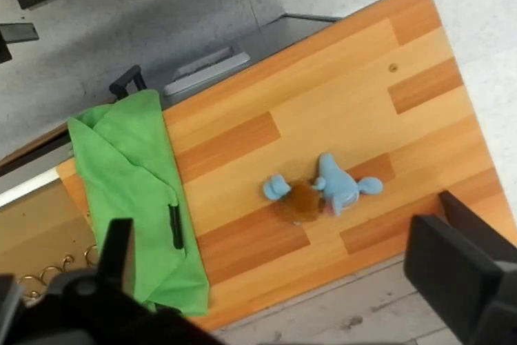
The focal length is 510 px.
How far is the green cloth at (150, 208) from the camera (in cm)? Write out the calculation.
Actual span ≈ 10.1 cm
Edge pixels: (93, 223), (185, 199)
Span in pixels = √((185 - 93)² + (223 - 199)²) = 95 px
Distance = focal length · actual span / span in pixels = 510 · 10.1 / 95 = 54.2 cm
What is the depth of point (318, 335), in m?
0.49
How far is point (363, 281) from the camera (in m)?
0.52
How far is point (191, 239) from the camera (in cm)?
53.4
